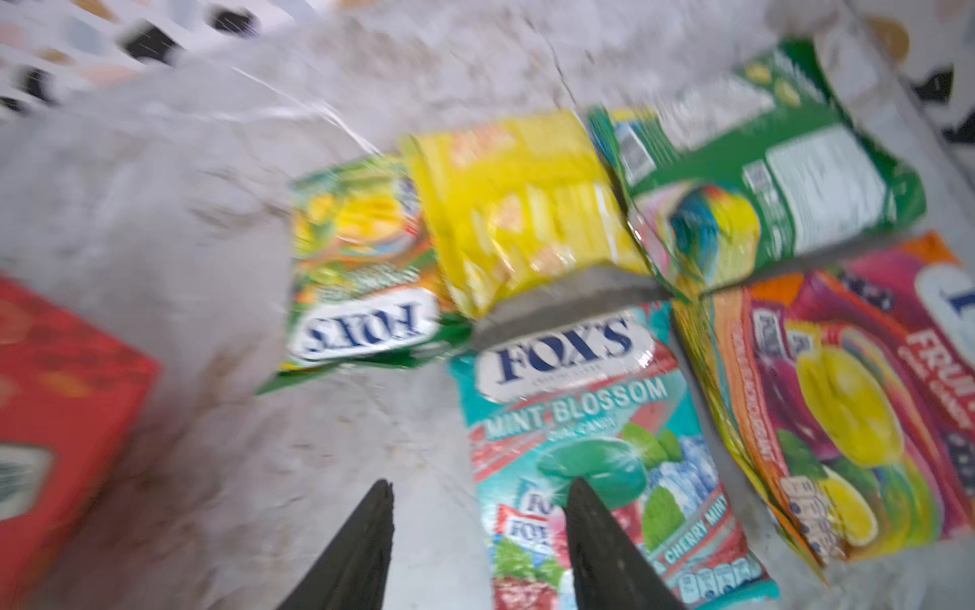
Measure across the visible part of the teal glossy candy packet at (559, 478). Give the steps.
Real size ≈ 11.8 cm
Endpoints: (477, 494), (709, 450)
Size in the image = √((709 - 477)² + (494 - 450)²) = 236 px
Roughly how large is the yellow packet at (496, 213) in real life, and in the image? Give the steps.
Real size ≈ 11.0 cm
Endpoints: (431, 231), (610, 183)
Size in the image = √((610 - 431)² + (231 - 183)²) = 185 px
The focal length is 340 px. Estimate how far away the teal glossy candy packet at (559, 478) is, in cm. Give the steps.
Distance from the camera = focal length · real size / size in the image = 340 · 11.8 / 236 = 17.0 cm
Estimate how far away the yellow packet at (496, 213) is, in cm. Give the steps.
Distance from the camera = focal length · real size / size in the image = 340 · 11.0 / 185 = 20.2 cm
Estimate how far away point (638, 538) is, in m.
0.158
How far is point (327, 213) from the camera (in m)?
0.245
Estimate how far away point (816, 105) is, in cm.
20.1
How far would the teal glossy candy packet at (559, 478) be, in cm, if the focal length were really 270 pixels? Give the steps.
Distance from the camera = focal length · real size / size in the image = 270 · 11.8 / 236 = 13.5 cm
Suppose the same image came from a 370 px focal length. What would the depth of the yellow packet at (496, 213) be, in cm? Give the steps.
Distance from the camera = focal length · real size / size in the image = 370 · 11.0 / 185 = 22.0 cm
